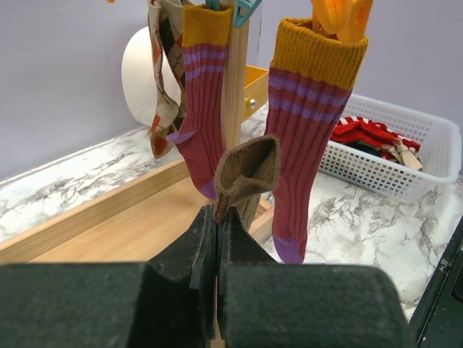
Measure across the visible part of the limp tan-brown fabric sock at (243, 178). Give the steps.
Actual size ≈ 2.9 cm
Opposite edges: (216, 172), (275, 187)
Apparent size = √((275 - 216)² + (187 - 172)²) = 61 px
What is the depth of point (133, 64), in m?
0.585
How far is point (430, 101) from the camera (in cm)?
68.4
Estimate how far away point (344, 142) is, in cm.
67.2
